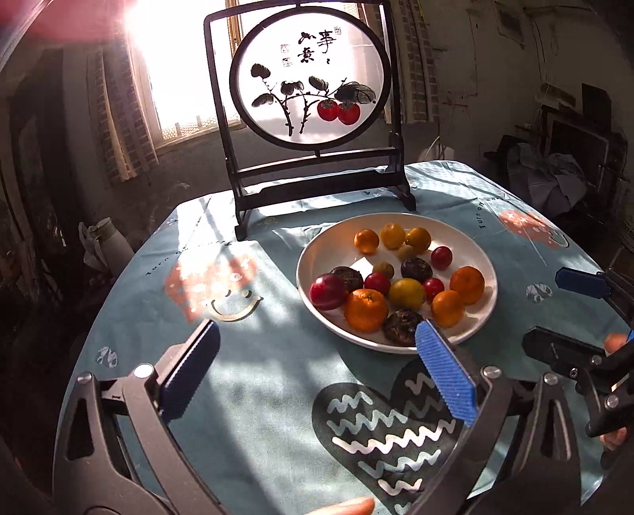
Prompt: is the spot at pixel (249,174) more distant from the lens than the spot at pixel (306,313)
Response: yes

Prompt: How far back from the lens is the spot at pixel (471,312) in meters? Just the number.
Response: 0.234

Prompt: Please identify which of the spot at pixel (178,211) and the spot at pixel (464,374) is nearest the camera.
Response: spot at pixel (464,374)

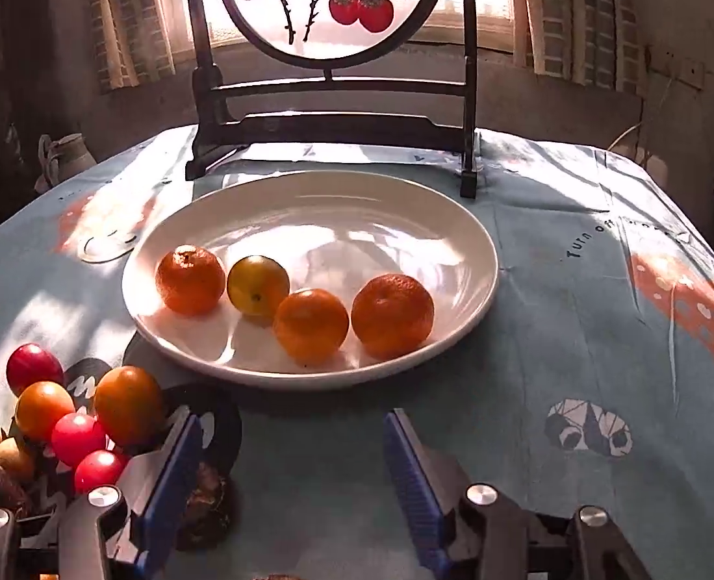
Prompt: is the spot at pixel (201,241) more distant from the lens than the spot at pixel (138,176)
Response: no

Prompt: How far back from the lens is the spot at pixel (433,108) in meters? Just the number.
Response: 0.971

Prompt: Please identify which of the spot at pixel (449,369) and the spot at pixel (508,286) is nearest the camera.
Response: spot at pixel (449,369)

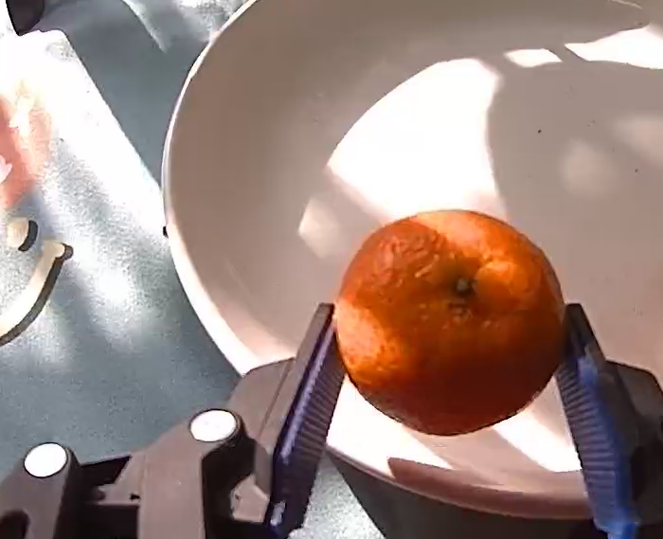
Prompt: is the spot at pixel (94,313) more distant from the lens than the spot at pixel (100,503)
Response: yes

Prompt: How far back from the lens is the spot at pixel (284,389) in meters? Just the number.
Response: 0.098

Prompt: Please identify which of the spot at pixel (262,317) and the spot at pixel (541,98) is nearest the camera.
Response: spot at pixel (262,317)

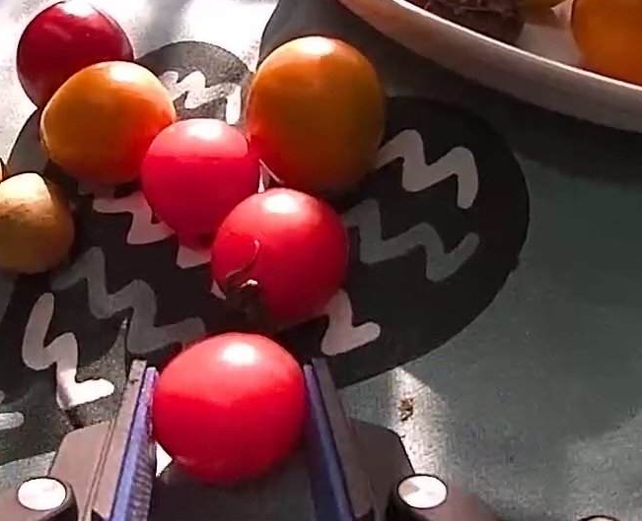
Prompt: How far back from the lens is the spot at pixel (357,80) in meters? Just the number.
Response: 0.145

